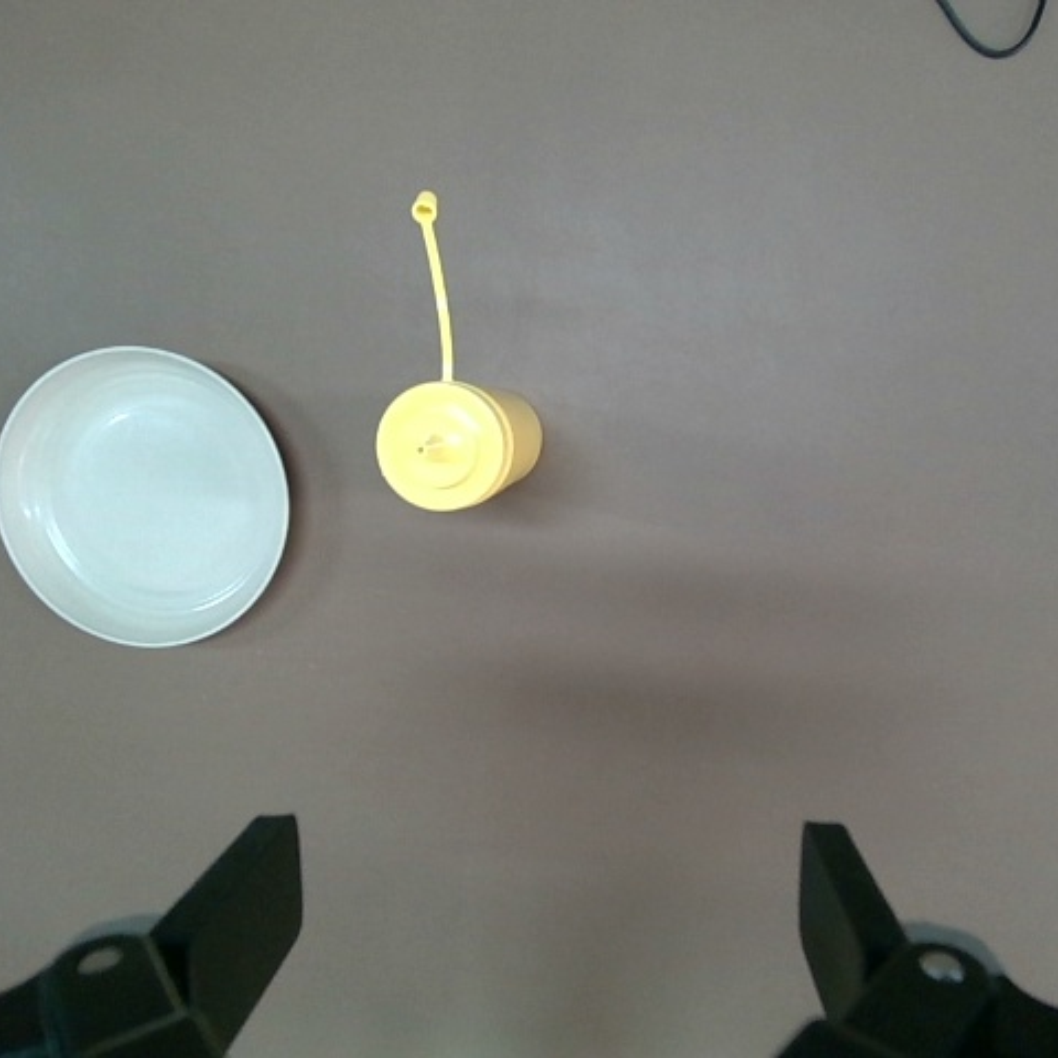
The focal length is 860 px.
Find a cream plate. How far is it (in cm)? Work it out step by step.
Pixel: (139, 494)
Endpoints: (141, 349), (141, 644)
Apparent span = 644 - 349 = 295 px
True span ~ 19.7 cm
Depth = focal length * true span / apparent span = 860 * 19.7 / 295 = 57.4 cm
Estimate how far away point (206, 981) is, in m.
0.117
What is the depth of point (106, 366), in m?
0.552
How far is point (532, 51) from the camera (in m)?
0.533
